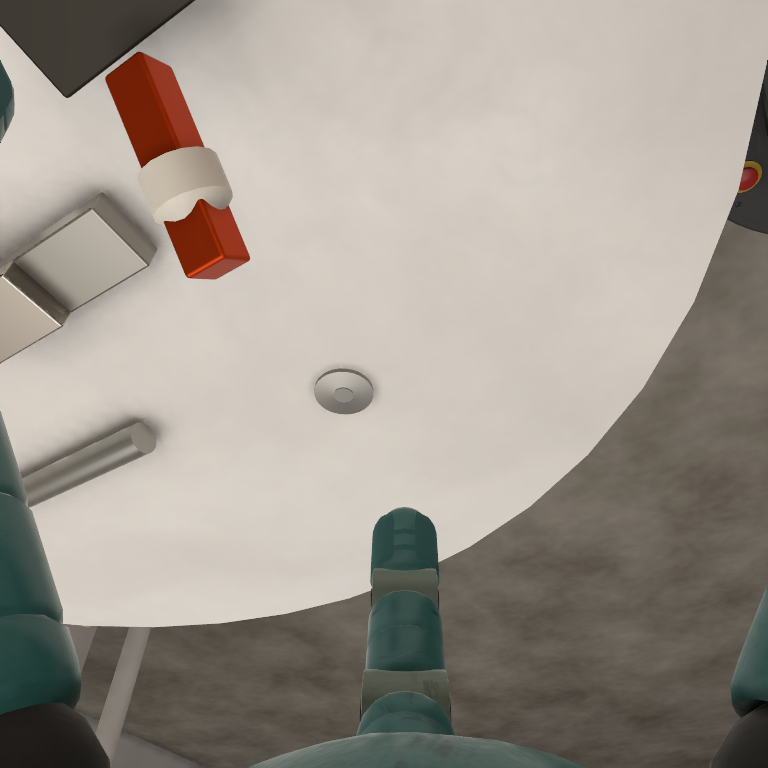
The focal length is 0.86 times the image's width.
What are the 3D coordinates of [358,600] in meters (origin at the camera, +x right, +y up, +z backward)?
(-0.086, -0.726, -2.232)

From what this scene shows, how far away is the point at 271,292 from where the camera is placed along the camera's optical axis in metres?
0.48

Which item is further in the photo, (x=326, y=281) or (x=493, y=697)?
(x=493, y=697)

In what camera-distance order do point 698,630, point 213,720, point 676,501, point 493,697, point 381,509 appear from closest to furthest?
point 381,509
point 676,501
point 698,630
point 493,697
point 213,720

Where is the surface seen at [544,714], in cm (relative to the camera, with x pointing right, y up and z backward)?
(69.1, -142.2, -286.3)

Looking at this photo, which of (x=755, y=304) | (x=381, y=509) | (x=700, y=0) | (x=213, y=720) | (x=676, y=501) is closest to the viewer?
(x=700, y=0)

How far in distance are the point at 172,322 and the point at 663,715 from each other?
10.106ft

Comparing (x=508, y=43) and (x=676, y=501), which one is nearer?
(x=508, y=43)

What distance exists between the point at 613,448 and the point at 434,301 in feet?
4.41

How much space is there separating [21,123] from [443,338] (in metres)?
0.31

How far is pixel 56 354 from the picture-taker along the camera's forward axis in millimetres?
521

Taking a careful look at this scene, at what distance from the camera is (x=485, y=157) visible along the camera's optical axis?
405 millimetres

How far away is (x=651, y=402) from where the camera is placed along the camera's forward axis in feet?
5.17

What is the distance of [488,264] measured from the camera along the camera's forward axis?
0.46 metres

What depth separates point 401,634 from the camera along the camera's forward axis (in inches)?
5.81

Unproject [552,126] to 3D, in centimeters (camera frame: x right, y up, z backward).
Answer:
(9.9, 15.2, -39.2)

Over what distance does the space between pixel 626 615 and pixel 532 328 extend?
2083mm

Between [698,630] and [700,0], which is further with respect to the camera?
[698,630]

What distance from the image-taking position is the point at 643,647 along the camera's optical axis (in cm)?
242.4

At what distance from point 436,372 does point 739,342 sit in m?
1.18

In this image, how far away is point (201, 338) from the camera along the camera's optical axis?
19.97 inches

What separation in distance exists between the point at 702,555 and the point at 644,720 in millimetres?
1298

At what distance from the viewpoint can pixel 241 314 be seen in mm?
491
